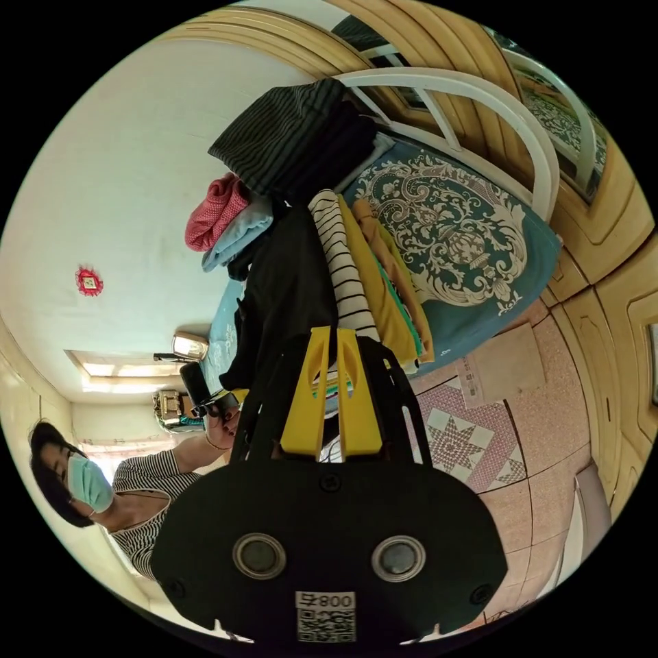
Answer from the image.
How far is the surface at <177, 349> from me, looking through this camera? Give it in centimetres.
122.0cm
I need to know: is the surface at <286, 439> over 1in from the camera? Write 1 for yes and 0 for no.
1
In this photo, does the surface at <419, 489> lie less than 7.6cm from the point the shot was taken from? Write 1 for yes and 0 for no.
1
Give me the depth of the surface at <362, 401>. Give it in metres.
0.075m
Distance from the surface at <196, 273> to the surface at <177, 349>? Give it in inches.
29.7in
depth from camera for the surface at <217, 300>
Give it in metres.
1.076m
